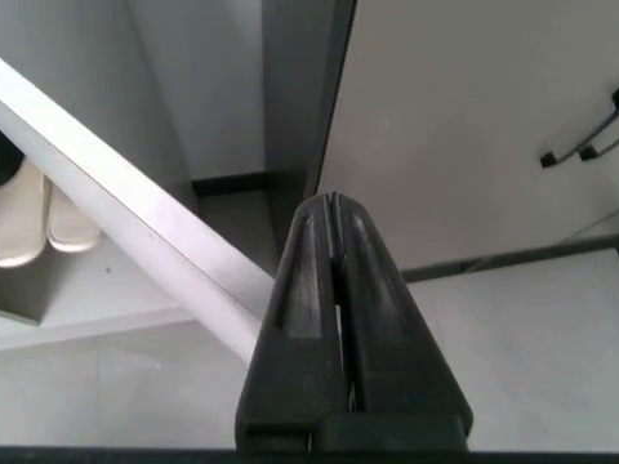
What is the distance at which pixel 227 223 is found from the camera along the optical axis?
101.5 cm

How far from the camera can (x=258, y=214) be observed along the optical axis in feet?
3.358

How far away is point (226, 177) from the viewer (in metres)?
0.970

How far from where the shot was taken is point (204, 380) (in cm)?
87.9

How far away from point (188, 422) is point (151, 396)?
95 mm

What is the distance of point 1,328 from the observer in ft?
2.297

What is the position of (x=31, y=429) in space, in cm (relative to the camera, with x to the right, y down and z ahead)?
(-56.0, 39.9, 82.6)

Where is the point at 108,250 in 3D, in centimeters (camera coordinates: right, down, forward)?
(-39.3, 3.6, 80.9)

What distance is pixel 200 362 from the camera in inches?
34.99

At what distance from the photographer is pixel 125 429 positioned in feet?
2.749

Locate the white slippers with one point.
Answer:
(32, 221)

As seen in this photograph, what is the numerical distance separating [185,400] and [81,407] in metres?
0.210

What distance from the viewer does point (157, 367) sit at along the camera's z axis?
34.43 inches
